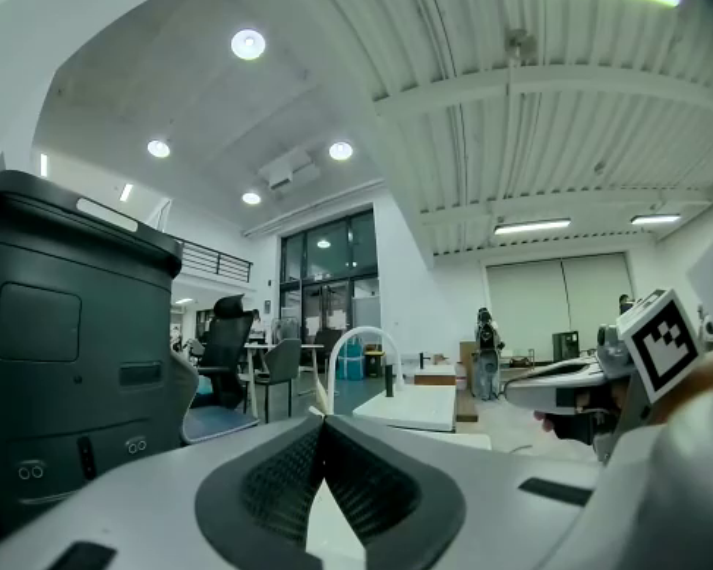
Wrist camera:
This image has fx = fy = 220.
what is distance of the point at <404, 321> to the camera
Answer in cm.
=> About 471.1 centimetres
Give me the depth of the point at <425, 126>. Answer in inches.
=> About 70.8 inches
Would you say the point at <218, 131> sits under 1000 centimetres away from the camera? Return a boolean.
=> True
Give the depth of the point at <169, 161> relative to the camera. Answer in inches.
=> About 161.5 inches
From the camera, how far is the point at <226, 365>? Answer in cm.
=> About 123.4 centimetres
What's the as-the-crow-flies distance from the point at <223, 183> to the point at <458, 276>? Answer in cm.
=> About 646.9 centimetres
